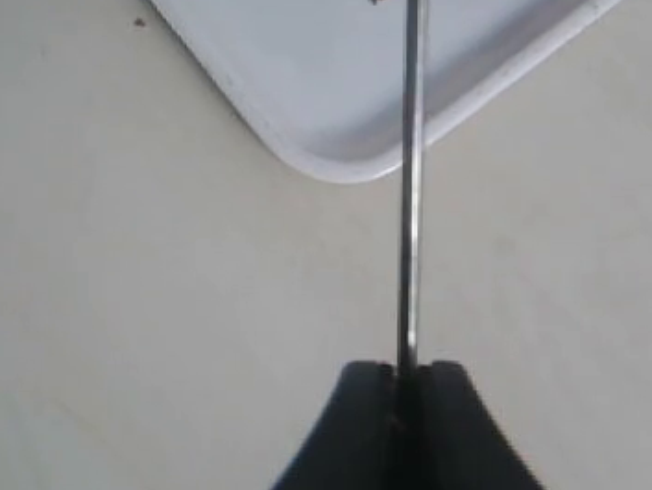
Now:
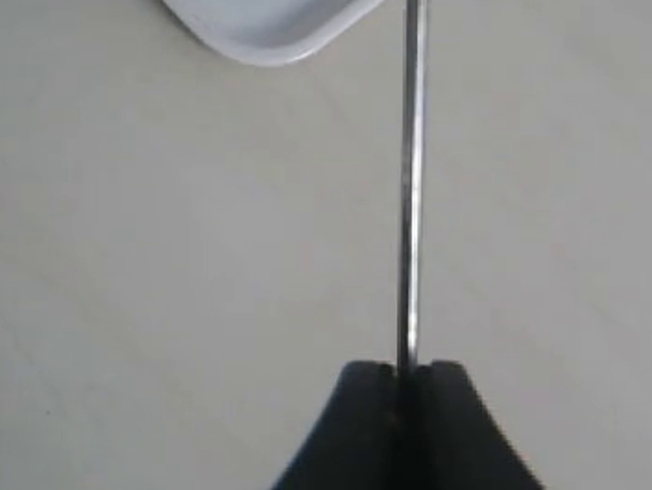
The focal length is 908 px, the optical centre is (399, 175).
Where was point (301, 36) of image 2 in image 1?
[384, 147]
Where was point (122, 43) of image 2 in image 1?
[180, 147]
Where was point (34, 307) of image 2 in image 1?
[65, 460]
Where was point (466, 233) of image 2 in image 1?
[562, 393]
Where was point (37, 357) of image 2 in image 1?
out of view
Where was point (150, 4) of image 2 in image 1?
[214, 101]
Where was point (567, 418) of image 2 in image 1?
out of view
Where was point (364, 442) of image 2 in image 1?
on the gripper
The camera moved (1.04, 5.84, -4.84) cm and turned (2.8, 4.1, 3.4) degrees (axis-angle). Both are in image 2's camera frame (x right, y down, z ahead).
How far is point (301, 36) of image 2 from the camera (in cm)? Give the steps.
Match in image 1: (384, 147)
Lens distortion: small
Corrected for the turn = (384, 147) rotated by (-2.8, -4.1, -3.4) degrees = (319, 194)
Parallax in y = 194 − 36 = 158 px
Pixels from centre = 194 − 175 = 19 px
Depth = (focal length × move down − pixels from centre × move ahead) / parallax = (908 × 5.84 − 19 × (-4.84)) / 158 = (5302.72 − (-91.96)) / 158 = 5394.68 / 158 = 34.1 cm
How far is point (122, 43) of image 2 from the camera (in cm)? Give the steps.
Match in image 1: (180, 147)
Lens distortion: small
Corrected for the turn = (180, 147) rotated by (-2.8, -4.1, -3.4) degrees = (110, 207)
Parallax in y = 207 − 43 = 164 px
Pixels from centre = 207 − 175 = 32 px
Depth = (focal length × move down − pixels from centre × move ahead) / parallax = (908 × 5.84 − 32 × (-4.84)) / 164 = (5302.72 − (-154.88)) / 164 = 5457.6 / 164 = 33.3 cm
